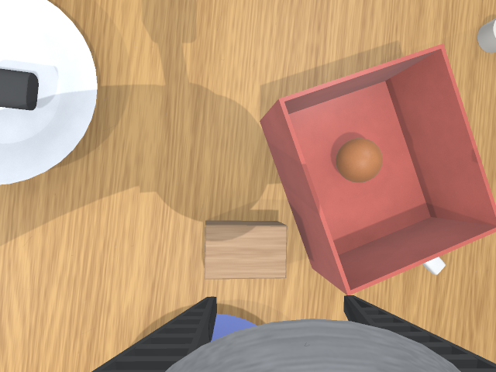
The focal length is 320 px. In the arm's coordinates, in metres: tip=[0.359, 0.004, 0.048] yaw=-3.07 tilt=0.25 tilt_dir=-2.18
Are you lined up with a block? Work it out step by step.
Block: pixel (245, 249)
Spot straight below the gripper: (241, 243)
Error right in the image ≈ 0.004 m
Error up in the image ≈ -0.006 m
Image right, in the arm's axes = (cos(yaw), sin(yaw)) = (cos(-3.07), sin(-3.07)) = (-0.997, -0.072)
Image up, in the arm's axes = (-sin(yaw), cos(yaw)) = (0.072, -0.997)
Move = error right * image right + error up * image up = 0.004 * (-0.997, -0.072) + (-0.006) * (0.072, -0.997) = (-0.004, 0.006) m
New position = tip + move = (0.359, 0.004) + (-0.004, 0.006) = (0.355, 0.010) m
Distance to move = sqrt((-0.004)^2 + 0.006^2) = 0.007 m
Lined up (within 0.02 m)? 0.007 < 0.02, so yes
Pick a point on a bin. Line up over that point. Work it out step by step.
Bin: pixel (411, 184)
Spot straight below the gripper: (241, 243)
Error right in the image ≈ 0.187 m
Error up in the image ≈ 0.048 m
Image right, in the arm's axes = (cos(yaw), sin(yaw)) = (cos(-3.07), sin(-3.07)) = (-0.997, -0.072)
Image up, in the arm's axes = (-sin(yaw), cos(yaw)) = (0.072, -0.997)
Move = error right * image right + error up * image up = 0.187 * (-0.997, -0.072) + 0.048 * (0.072, -0.997) = (-0.183, -0.061) m
New position = tip + move = (0.359, 0.004) + (-0.183, -0.061) = (0.176, -0.057) m
Distance to move = sqrt((-0.183)^2 + (-0.061)^2) = 0.193 m
Lined up before moving (within 0.02 m)? 0.193 >= 0.02, so no
